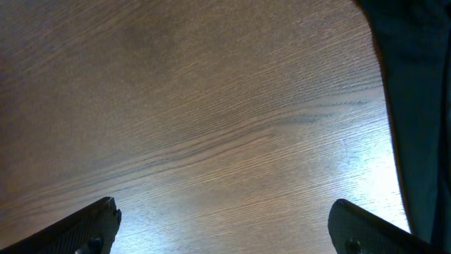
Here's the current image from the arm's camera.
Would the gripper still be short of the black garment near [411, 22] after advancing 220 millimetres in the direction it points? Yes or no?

No.

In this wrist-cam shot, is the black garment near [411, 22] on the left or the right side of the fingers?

I'm going with right.

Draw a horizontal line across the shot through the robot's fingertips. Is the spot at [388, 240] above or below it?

In the shot, the spot at [388, 240] is below the robot's fingertips.

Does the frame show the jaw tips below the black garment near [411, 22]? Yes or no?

Yes.

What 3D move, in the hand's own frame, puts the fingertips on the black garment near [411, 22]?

Shift 162 millimetres to the right, 71 millimetres up and 145 millimetres forward.

